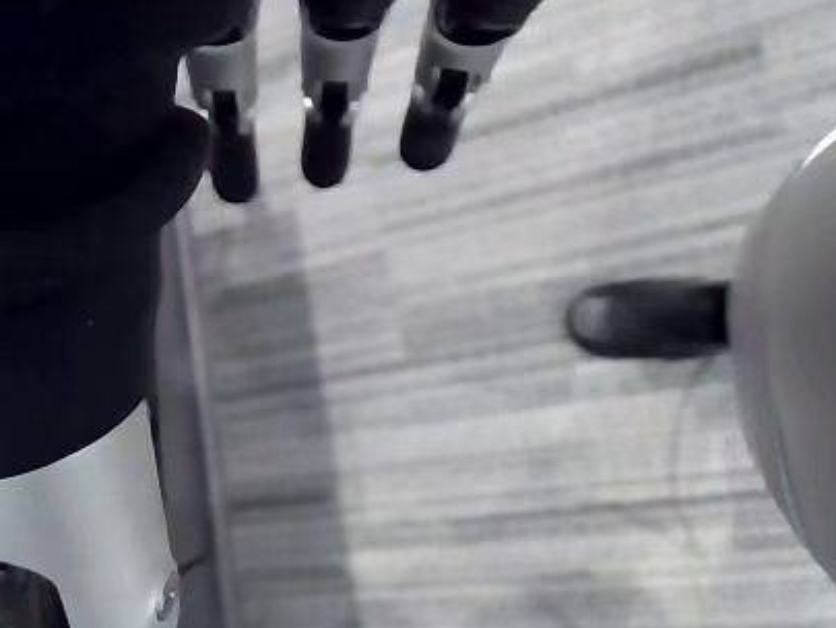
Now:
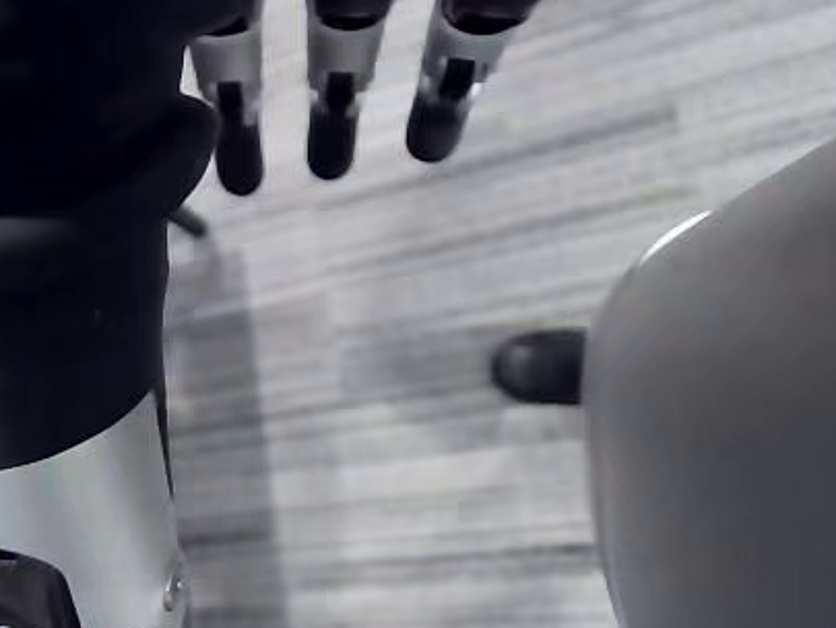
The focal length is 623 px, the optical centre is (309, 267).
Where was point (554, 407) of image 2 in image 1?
[631, 361]
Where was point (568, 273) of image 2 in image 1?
[644, 222]
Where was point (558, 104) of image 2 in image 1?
[631, 44]
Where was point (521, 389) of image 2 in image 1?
[597, 342]
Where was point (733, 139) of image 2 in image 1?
[823, 75]
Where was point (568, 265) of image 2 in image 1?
[644, 213]
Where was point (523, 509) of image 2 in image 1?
[599, 465]
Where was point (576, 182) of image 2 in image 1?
[652, 126]
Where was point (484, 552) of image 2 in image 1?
[558, 510]
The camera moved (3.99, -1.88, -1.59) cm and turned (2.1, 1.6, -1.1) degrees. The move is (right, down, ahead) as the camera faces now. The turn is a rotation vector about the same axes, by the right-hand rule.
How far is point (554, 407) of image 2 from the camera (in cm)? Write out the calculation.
In image 1: (631, 361)
Lens distortion: small
With the camera's turn undone = (631, 361) rotated by (-2.1, -1.6, 1.1) degrees = (609, 389)
Parallax in x = 609 - 554 = 55 px
Pixels from centre = 609 - 309 = 300 px
Depth = (focal length * move right - pixels from centre * move ahead) / parallax = (623 * 3.99 - 300 * (-1.59)) / 55 = (2485.77 - (-477)) / 55 = 2962.77 / 55 = 53.9 cm
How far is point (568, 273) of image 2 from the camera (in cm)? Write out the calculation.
In image 1: (644, 222)
Lens distortion: small
With the camera's turn undone = (644, 222) rotated by (-2.1, -1.6, 1.1) degrees = (622, 252)
Parallax in x = 622 - 568 = 54 px
Pixels from centre = 622 - 309 = 313 px
Depth = (focal length * move right - pixels from centre * move ahead) / parallax = (623 * 3.99 - 313 * (-1.59)) / 54 = (2485.77 - (-497.67)) / 54 = 2983.44 / 54 = 55.2 cm
